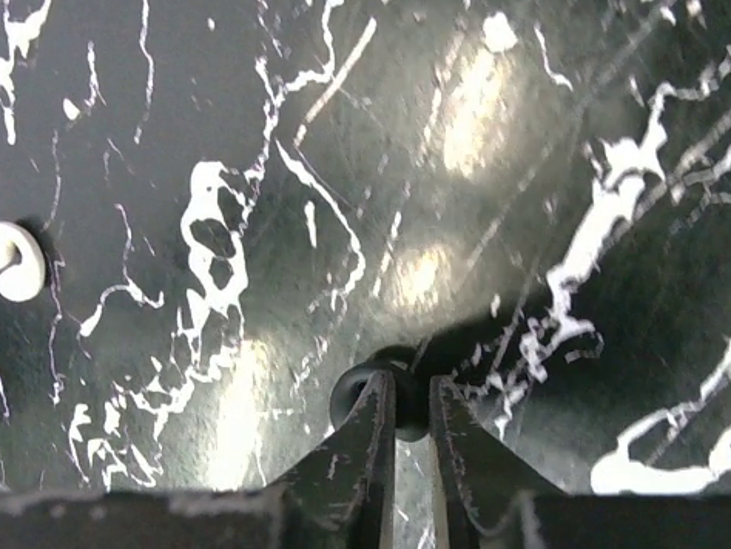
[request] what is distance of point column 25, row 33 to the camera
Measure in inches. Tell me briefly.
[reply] The z-distance from the camera to point column 25, row 33 is 7.6 inches.
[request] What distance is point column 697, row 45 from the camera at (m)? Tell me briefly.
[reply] The range from the camera to point column 697, row 45 is 0.103 meters.
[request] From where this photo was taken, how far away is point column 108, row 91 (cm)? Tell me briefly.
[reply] Seen from the camera, point column 108, row 91 lies at a depth of 18.3 centimeters.
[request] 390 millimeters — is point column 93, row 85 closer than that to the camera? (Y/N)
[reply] Y
